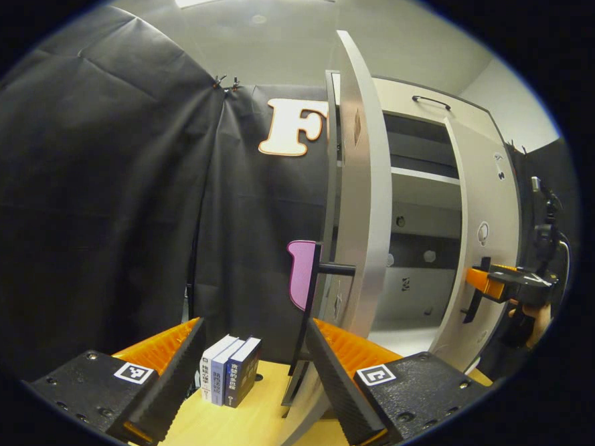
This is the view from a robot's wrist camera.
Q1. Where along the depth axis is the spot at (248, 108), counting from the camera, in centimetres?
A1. It's roughly 73.9 cm from the lens.

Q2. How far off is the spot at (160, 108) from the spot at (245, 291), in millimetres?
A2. That's roughly 697 mm.

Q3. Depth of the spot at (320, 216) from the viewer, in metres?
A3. 0.684 m.

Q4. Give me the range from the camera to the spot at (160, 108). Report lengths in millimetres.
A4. Its depth is about 409 mm.

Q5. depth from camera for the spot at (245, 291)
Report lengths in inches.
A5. It's 26.3 in away.

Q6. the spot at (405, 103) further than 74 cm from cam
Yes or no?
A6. No.

